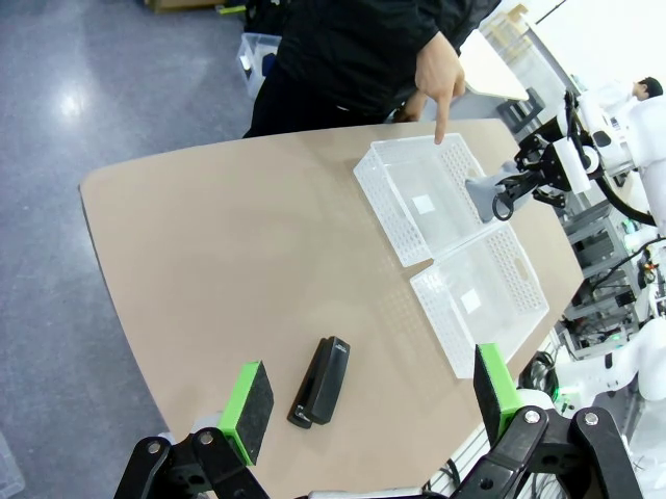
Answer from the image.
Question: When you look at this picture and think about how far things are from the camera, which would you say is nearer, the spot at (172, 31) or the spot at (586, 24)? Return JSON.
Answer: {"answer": "spot at (172, 31)"}

